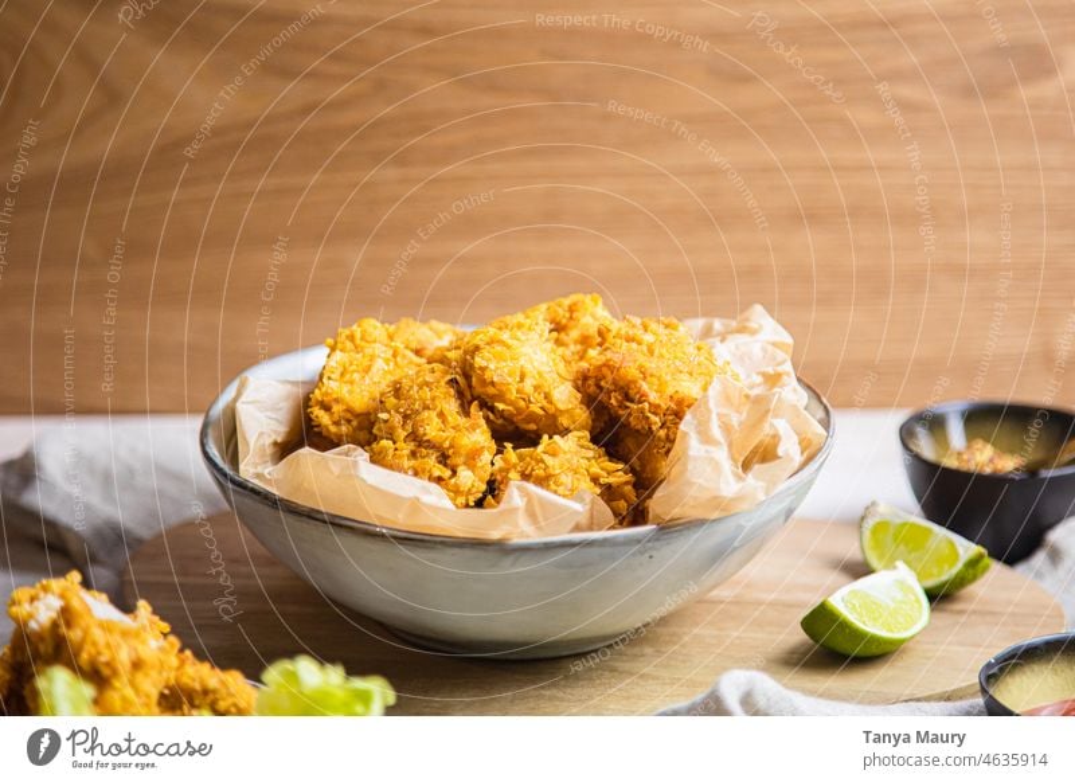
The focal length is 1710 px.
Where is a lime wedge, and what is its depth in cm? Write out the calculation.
Pixel: (871, 614)
Endpoints: (809, 636), (925, 595)
Size in pixels = sqrt((925 - 809)^2 + (636 - 595)^2) = 123 px
True size ≈ 4.5 cm
Depth = focal length * true size / size in pixels = 1710 * 4.5 / 123 = 62.6 cm
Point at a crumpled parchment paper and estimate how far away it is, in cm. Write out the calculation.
Pixel: (692, 487)
Endpoints: (241, 474), (821, 430)
Size in pixels = sqrt((821 - 241)^2 + (474 - 430)^2) = 582 px
True size ≈ 20.3 cm
Depth = focal length * true size / size in pixels = 1710 * 20.3 / 582 = 59.6 cm
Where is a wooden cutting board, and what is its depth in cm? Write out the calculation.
Pixel: (608, 669)
Endpoints: (131, 602), (1058, 629)
Size in pixels = sqrt((1058 - 131)^2 + (629 - 602)^2) = 927 px
True size ≈ 34.6 cm
Depth = focal length * true size / size in pixels = 1710 * 34.6 / 927 = 63.8 cm
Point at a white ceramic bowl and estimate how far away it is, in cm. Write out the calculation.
Pixel: (497, 573)
Endpoints: (245, 524), (734, 573)
Size in pixels = sqrt((734 - 245)^2 + (573 - 524)^2) = 491 px
True size ≈ 16.5 cm
Depth = focal length * true size / size in pixels = 1710 * 16.5 / 491 = 57.5 cm
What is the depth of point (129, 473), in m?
0.778
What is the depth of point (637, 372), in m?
0.604
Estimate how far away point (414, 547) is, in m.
0.552
